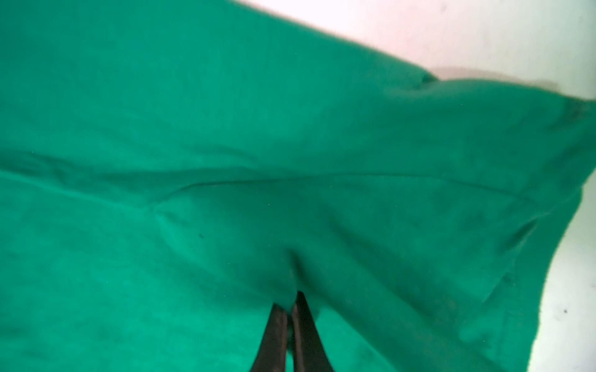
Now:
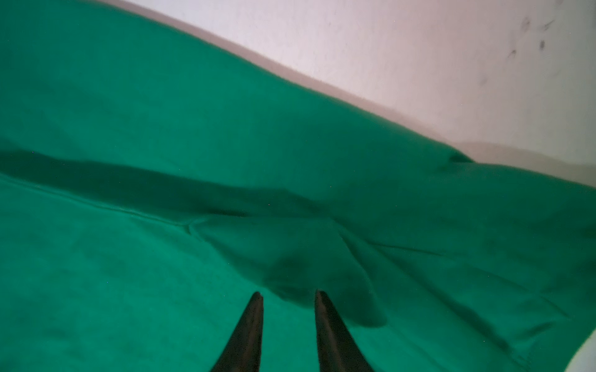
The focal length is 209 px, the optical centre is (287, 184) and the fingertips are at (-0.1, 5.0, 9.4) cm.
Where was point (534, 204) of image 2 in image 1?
[504, 114]
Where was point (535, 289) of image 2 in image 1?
[515, 191]
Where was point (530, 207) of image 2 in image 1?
[502, 117]
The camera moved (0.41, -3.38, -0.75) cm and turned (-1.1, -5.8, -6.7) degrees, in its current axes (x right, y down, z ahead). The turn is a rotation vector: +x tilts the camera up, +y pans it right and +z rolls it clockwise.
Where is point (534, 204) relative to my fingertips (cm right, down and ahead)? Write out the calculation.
In image 1: (504, 114)
Lens distortion: small
Without the rotation = (504, 114) rotated by (1.1, 5.8, 6.7) degrees = (563, 131)
Shift in y = 131 - 204 = -73 px
Pixels from centre = 131 - 184 = -53 px
Depth = (focal length * move down - pixels from centre * move ahead) / shift = (209 * (-3.38) - (-53) * (-0.75)) / (-73) = (-706.42 - 39.75) / (-73) = -746.17 / (-73) = 10.2 cm
Right of the camera = (x - centre x) * depth / focal length = (534 - 287) * 10.2 / 209 = 12.1 cm
Down from the camera = (y - centre y) * depth / focal length = (204 - 184) * 10.2 / 209 = 1.0 cm
Offset = (right, down, depth) - fingertips = (12.1, 1.0, 10.2) - (-0.1, 5.0, 9.4) = (12.2, -4.0, 0.8) cm
Between the fingers? no
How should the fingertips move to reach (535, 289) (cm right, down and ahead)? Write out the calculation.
In image 1: (515, 191)
Lens distortion: small, but non-square pixels can throw off triangulation
Depth ≈ 11.3 cm
Right of the camera ≈ 13.4 cm
Down from the camera ≈ 5.3 cm
Offset = (right, down, depth) - fingertips = (13.4, 5.3, 11.3) - (-0.1, 5.0, 9.4) = (13.5, 0.3, 1.9) cm
Between the fingers? no
